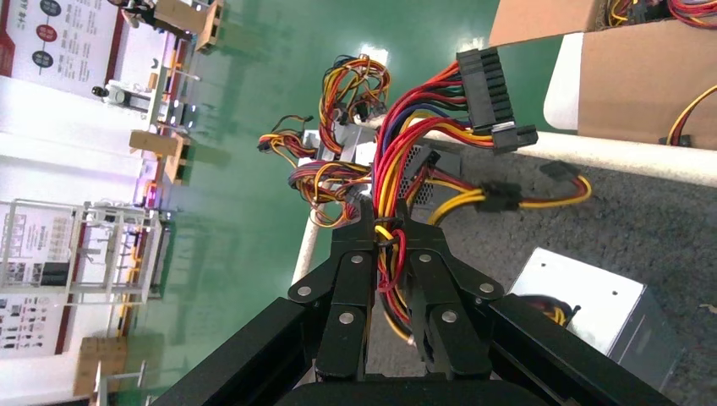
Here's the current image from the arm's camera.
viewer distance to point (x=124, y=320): 704.0 cm.
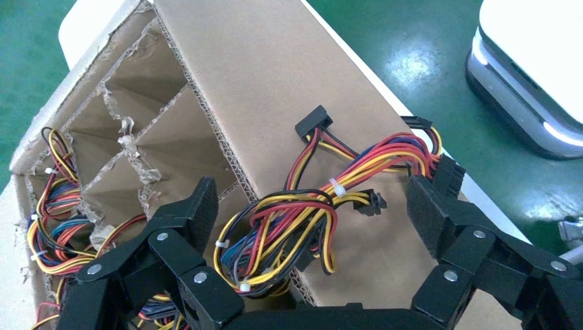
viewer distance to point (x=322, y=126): 19.4 cm.
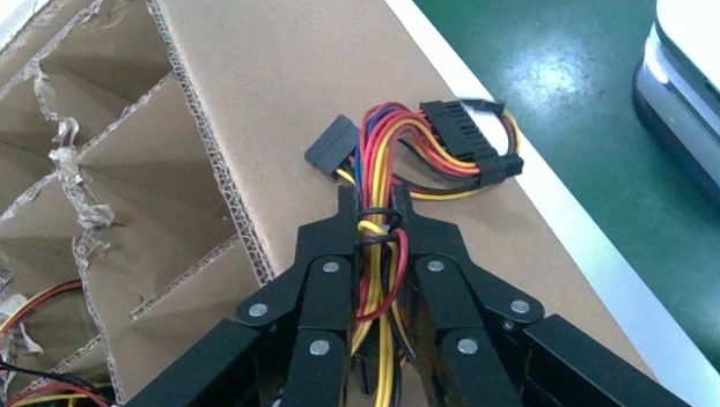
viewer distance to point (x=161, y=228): 28.8 cm.
